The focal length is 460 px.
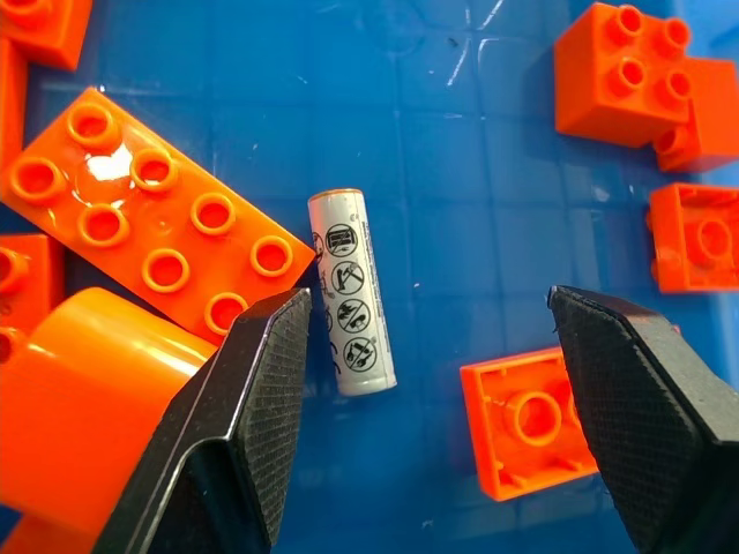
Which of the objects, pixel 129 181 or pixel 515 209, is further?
pixel 515 209

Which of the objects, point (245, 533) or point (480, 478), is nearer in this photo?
point (245, 533)

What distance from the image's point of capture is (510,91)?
149 mm

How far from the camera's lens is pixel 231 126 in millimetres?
123

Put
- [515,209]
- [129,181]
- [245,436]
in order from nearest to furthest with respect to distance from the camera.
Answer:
[245,436] → [129,181] → [515,209]

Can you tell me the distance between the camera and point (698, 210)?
148mm

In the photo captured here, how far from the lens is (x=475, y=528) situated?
12.1 cm

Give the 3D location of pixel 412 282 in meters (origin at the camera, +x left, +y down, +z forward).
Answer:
(-0.014, 0.002, 0.129)

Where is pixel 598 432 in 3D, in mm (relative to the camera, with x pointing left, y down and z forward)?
(-42, 28, 81)

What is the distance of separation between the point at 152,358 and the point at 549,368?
0.325 feet

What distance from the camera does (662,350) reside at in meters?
0.07

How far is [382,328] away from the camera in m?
0.11

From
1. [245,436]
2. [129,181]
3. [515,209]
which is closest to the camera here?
[245,436]

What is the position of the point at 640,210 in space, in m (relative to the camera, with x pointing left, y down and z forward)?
(-0.095, -0.023, 0.155)

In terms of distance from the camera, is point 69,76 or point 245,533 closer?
point 245,533

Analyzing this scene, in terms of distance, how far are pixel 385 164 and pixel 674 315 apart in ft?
0.36

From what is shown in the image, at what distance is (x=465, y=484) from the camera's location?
0.12 m

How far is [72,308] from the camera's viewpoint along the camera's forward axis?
8.1cm

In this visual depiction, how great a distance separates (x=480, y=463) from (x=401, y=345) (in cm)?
3.6

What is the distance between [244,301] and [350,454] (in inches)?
1.91

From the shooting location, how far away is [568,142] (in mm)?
152

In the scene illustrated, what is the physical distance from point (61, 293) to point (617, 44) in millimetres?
169
